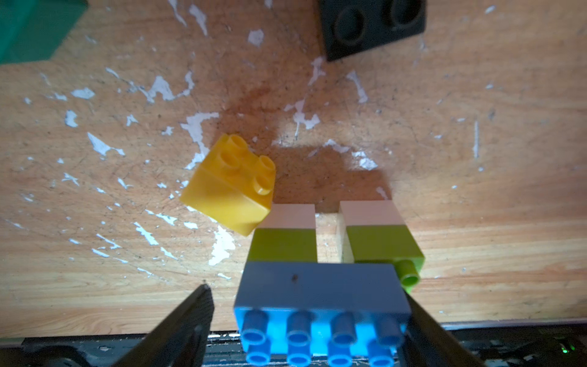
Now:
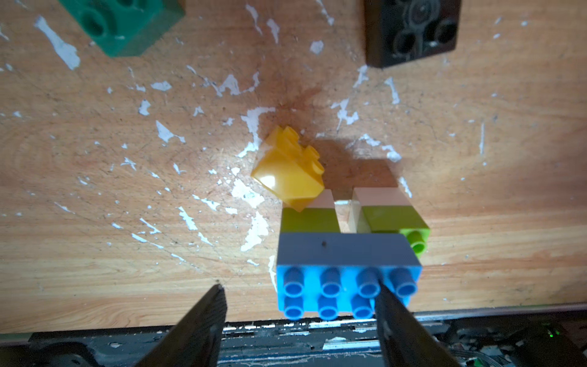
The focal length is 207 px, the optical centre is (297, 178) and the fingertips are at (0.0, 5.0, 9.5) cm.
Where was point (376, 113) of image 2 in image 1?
[340, 114]
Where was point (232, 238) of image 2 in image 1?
[198, 252]
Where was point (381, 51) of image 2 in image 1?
[325, 37]
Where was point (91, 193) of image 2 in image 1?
[40, 210]
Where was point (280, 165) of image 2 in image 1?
[210, 187]
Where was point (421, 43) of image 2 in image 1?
[375, 25]
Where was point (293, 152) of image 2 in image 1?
[226, 171]
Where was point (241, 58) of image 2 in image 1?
[167, 56]
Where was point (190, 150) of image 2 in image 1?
[131, 163]
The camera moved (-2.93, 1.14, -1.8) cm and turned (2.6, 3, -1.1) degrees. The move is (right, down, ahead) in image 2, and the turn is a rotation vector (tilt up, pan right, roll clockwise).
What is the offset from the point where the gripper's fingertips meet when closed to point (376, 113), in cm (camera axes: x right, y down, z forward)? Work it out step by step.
In image 1: (340, 114)
Lens distortion: small
Corrected for the turn = (340, 114) rotated by (-2.6, -3, 1.1) degrees = (329, 125)
Shift in x = 329 - 376 = -47 px
Pixels from centre = 329 - 297 = 32 px
Depth = (focal length * move right - pixels from centre * move ahead) / shift = (207 * (-2.93) - 32 * (-1.8)) / (-47) = (-606.51 - (-57.6)) / (-47) = -548.91 / (-47) = 11.7 cm
Right of the camera ~ 4.5 cm
Down from the camera ~ -3.4 cm
From the fingertips = (right, down, depth) - fingertips = (4.5, -3.4, 11.7) - (0.0, 5.0, 9.5) = (4.5, -8.4, 2.2) cm
Between the fingers? no
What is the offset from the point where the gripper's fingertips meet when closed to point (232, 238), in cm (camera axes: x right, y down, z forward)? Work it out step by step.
In image 1: (198, 252)
Lens distortion: small
Corrected for the turn = (198, 252) rotated by (-2.6, -3, 1.1) degrees = (181, 263)
Shift in x = 181 - 232 = -51 px
Pixels from centre = 181 - 297 = -116 px
Depth = (focal length * move right - pixels from centre * move ahead) / shift = (207 * (-2.93) - (-116) * (-1.8)) / (-51) = (-606.51 - 208.8) / (-51) = -815.31 / (-51) = 16.0 cm
Right of the camera ~ -5.0 cm
Down from the camera ~ 4.4 cm
From the fingertips = (right, down, depth) - fingertips = (-5.0, 4.4, 16.0) - (0.0, 5.0, 9.5) = (-5.0, -0.6, 6.5) cm
Between the fingers? no
